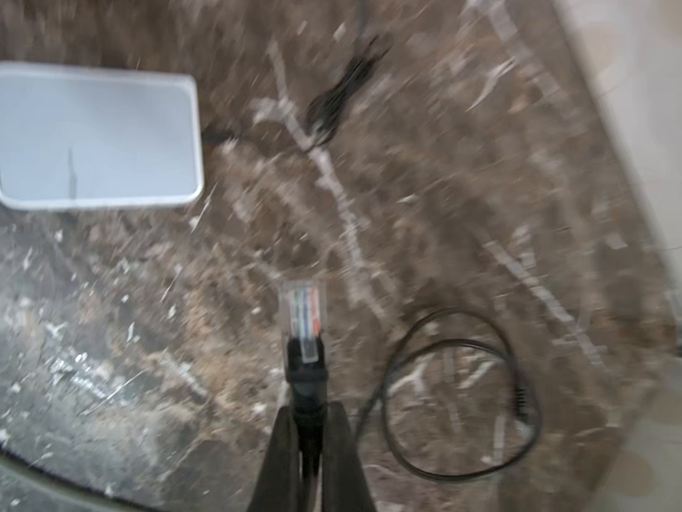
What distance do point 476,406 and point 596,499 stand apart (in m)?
0.294

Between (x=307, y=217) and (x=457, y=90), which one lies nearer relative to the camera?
(x=307, y=217)

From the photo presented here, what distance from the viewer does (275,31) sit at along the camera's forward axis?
8.56 inches

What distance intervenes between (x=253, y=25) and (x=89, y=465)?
298 mm

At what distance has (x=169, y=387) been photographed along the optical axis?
20.0cm

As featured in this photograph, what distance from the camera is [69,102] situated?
155mm

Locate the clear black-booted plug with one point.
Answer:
(303, 316)

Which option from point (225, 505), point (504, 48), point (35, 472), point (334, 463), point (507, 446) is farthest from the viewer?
point (507, 446)

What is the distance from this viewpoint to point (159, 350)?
0.196 metres

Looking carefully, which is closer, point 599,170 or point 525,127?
point 525,127

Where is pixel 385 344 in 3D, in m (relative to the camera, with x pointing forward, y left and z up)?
(0.268, -0.036, -0.070)

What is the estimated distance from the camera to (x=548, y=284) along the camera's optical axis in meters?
0.346

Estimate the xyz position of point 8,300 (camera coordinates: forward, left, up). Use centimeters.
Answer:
(16.3, 19.6, -2.5)

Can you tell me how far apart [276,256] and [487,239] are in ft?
0.676

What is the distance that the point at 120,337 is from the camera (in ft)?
0.612

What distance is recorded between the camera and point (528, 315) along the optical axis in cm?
33.6

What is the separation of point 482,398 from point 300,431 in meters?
0.289

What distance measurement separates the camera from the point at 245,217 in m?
0.215
